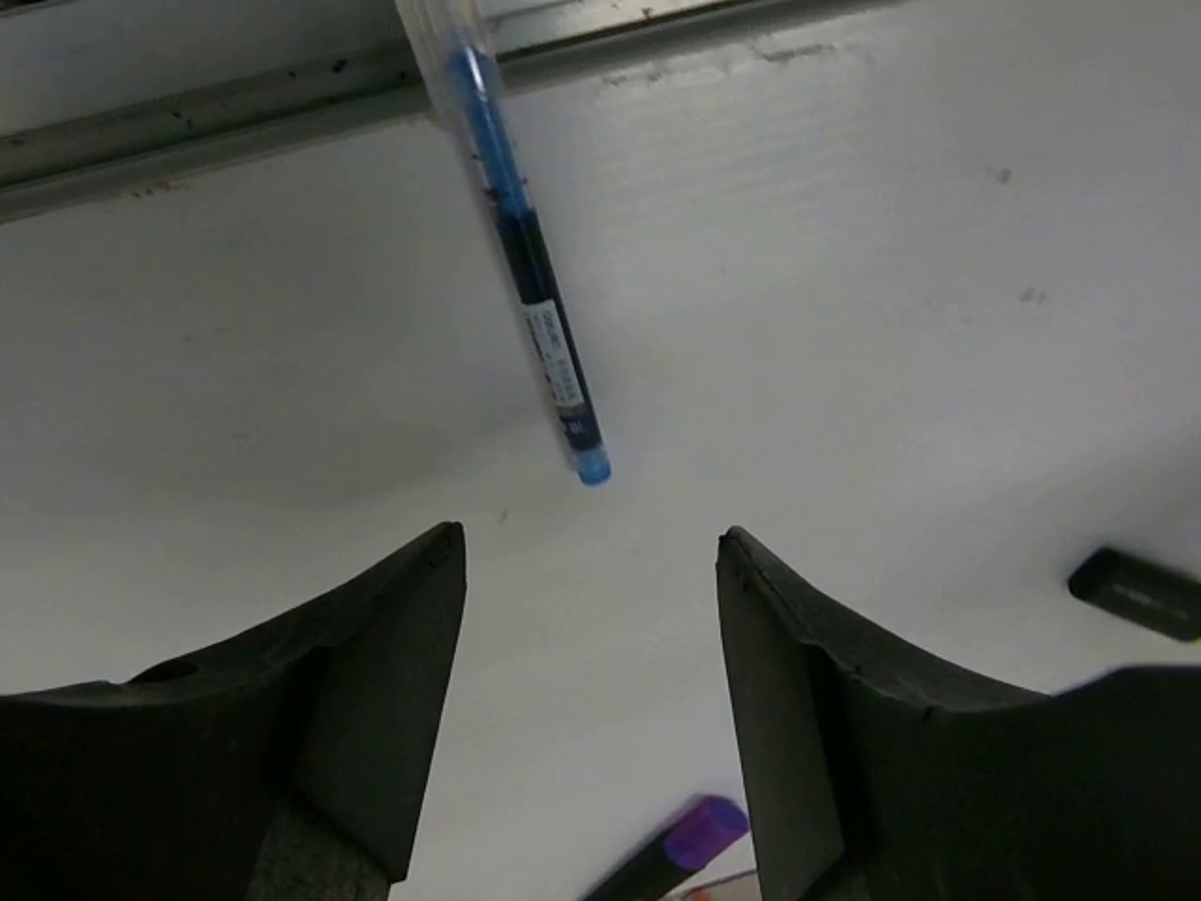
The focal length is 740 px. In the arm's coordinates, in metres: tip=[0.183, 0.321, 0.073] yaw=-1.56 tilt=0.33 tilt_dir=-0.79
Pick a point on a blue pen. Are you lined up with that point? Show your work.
Blue pen: pixel (530, 282)
Spot straight below the gripper: (547, 401)
Error right in the picture ≈ -0.003 m
Error up in the picture ≈ 0.034 m
Picture right, in the arm's axes = (cos(yaw), sin(yaw)) = (cos(-1.56), sin(-1.56)) = (0.011, -1.000)
Picture up, in the arm's axes = (-sin(yaw), cos(yaw)) = (1.000, 0.011)
Move = error right × picture right + error up × picture up = -0.003 × (0.011, -1.000) + 0.034 × (1.000, 0.011) = (0.034, 0.003) m
Goal = tip + move = (0.183, 0.321) + (0.034, 0.003) = (0.217, 0.324) m
Length of the move = √(0.034² + 0.003²) = 0.034 m
Lined up (within 0.02 m)? 0.034 ≥ 0.02, so no
